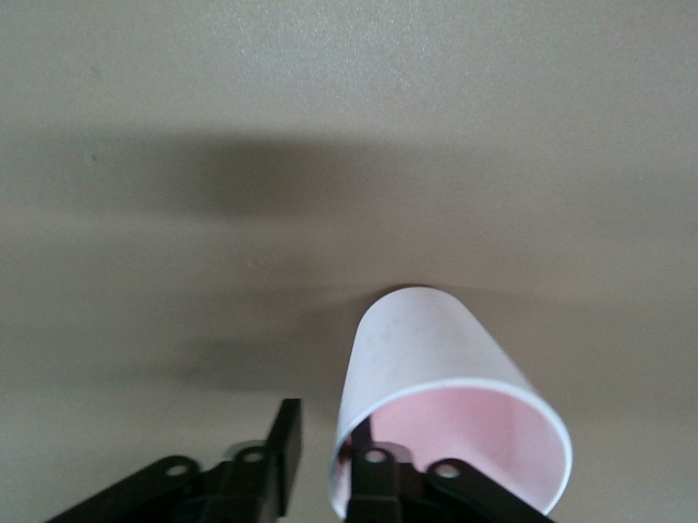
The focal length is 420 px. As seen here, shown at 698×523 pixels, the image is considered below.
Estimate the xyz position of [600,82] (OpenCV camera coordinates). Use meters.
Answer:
(0.102, -0.076, 0.172)

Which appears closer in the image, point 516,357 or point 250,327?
point 250,327

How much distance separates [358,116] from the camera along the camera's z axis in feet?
0.551

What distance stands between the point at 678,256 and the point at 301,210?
7.29 inches

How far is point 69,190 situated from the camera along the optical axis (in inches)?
6.59

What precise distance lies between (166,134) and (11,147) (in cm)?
5.8

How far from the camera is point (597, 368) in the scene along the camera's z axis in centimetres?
22.7

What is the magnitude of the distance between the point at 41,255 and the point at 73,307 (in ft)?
0.085

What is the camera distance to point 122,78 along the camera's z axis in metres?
0.155

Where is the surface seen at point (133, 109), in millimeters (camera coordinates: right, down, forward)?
(-83, -60, 159)

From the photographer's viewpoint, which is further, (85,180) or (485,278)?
(485,278)

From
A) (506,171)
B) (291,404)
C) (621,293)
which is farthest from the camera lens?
(621,293)

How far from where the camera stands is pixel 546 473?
13.7cm

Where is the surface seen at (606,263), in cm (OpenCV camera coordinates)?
(12.3, -0.2, 20.3)

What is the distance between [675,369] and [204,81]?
0.277m

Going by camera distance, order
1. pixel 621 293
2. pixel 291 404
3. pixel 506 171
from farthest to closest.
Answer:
pixel 621 293 > pixel 506 171 > pixel 291 404

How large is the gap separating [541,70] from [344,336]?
0.467 ft

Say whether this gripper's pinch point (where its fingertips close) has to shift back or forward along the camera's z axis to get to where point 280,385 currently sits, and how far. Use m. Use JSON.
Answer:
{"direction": "forward", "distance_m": 0.047}

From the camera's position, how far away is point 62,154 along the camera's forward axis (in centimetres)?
16.2

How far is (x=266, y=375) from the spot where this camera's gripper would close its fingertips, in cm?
5.5

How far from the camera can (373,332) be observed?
16.7cm

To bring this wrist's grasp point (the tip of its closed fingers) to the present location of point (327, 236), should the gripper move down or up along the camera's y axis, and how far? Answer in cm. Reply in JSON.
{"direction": "up", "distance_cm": 7.5}

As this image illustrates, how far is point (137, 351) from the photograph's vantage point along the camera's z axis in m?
0.196

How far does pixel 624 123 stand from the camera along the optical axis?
179 millimetres

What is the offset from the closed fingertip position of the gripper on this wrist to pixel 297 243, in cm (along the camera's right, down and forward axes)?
(-1.4, -7.2, 2.1)

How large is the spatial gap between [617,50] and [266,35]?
0.139 metres

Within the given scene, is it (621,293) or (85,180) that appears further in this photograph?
(621,293)
